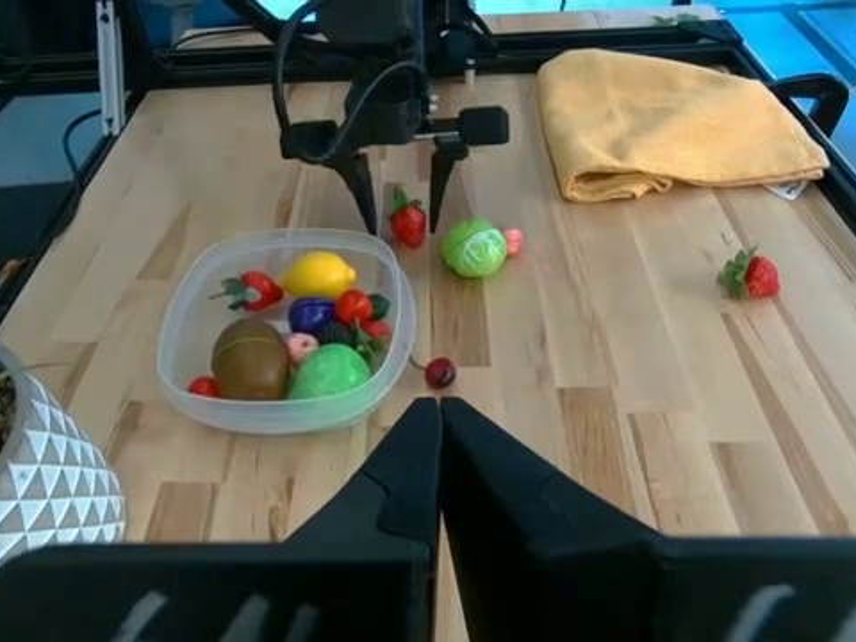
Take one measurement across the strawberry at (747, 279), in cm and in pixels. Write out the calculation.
True size: about 3.6 cm
Edge pixels: (746, 250), (749, 297)
Apparent size = sqrt((749 - 746)^2 + (297 - 250)^2) = 47 px
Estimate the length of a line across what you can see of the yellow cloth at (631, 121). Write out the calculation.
True size: about 22.9 cm
Edge pixels: (544, 130), (782, 106)
Apparent size = sqrt((782 - 544)^2 + (130 - 106)^2) = 239 px
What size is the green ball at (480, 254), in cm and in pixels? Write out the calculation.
True size: about 4.8 cm
Edge pixels: (453, 227), (496, 270)
Apparent size = sqrt((496 - 453)^2 + (270 - 227)^2) = 61 px
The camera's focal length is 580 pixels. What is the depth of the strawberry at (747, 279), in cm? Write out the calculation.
Depth = focal length * true size / apparent size = 580 * 3.6 / 47 = 44.4 cm
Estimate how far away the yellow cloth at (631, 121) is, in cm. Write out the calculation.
Depth = focal length * true size / apparent size = 580 * 22.9 / 239 = 55.6 cm
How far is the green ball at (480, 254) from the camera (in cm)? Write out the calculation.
Depth = focal length * true size / apparent size = 580 * 4.8 / 61 = 45.6 cm
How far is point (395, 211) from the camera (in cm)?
54.1
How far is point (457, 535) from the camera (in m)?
0.09
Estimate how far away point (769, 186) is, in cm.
53.1
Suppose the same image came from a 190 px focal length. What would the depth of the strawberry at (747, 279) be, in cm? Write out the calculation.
Depth = focal length * true size / apparent size = 190 * 3.6 / 47 = 14.6 cm
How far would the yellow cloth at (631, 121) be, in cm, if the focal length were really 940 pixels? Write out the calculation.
Depth = focal length * true size / apparent size = 940 * 22.9 / 239 = 90.1 cm
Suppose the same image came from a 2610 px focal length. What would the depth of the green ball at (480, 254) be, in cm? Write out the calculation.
Depth = focal length * true size / apparent size = 2610 * 4.8 / 61 = 205.4 cm
